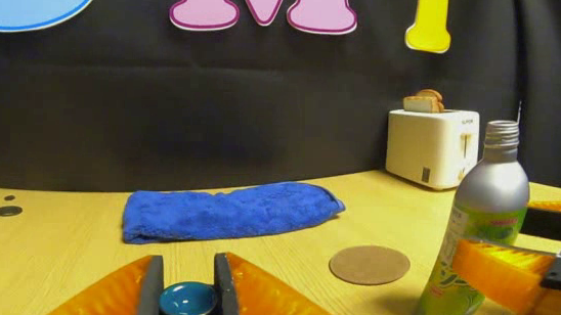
Prompt: Is the gap between the camera and the point at [129, 55] smaller than 30 in? (Y/N)
Response: Y.

Prompt: please estimate depth for the point at [123, 136]
Give it in inches.
Response: Looks like 21.3 in.

Prompt: Between the point at [142, 270] and the point at [129, 55], how far is it in inches?
Response: About 18.7 in.

